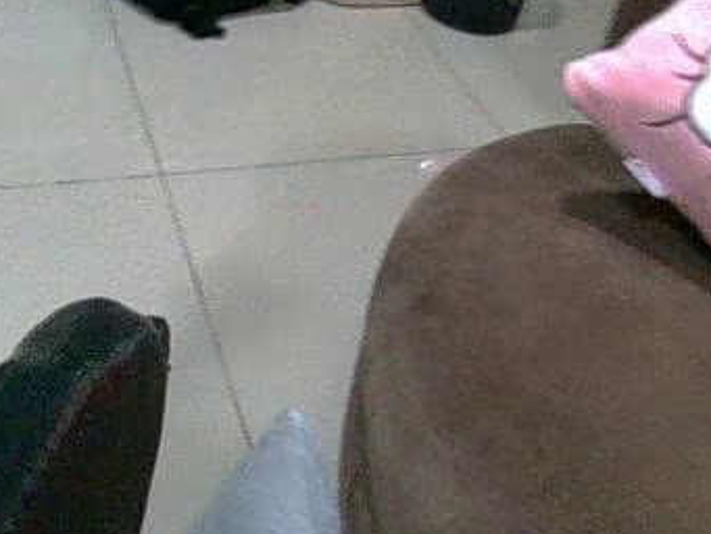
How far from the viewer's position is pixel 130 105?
127.9cm

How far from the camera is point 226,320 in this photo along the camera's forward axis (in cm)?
99.0

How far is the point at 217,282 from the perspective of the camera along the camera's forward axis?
103.4cm

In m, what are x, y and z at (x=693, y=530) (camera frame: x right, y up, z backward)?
(0.161, -0.125, -0.393)

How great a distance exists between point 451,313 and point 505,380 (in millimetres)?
60

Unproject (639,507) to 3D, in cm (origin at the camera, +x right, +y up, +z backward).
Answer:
(13.7, -11.6, -40.1)

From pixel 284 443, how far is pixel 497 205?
0.221 m

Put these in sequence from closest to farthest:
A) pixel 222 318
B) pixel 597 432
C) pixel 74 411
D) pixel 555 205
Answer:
pixel 74 411 → pixel 597 432 → pixel 555 205 → pixel 222 318

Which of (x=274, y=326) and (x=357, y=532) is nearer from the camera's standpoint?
(x=357, y=532)

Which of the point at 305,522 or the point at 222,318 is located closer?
the point at 305,522

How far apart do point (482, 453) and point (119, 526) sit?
364 millimetres

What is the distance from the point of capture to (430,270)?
1.763ft

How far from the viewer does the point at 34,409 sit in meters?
0.070

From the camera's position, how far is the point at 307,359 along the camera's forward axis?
0.965 m

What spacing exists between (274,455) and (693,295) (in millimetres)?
271

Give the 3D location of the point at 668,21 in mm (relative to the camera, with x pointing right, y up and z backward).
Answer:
(183, 143, -485)

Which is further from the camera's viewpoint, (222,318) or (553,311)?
(222,318)

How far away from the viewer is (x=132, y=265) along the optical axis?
1.034 metres

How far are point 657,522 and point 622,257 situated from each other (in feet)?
0.619

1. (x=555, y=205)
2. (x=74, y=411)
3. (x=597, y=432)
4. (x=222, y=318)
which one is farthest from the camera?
(x=222, y=318)

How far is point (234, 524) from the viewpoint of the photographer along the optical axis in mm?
460

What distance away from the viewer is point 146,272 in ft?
3.375

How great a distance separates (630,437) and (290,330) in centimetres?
60.5
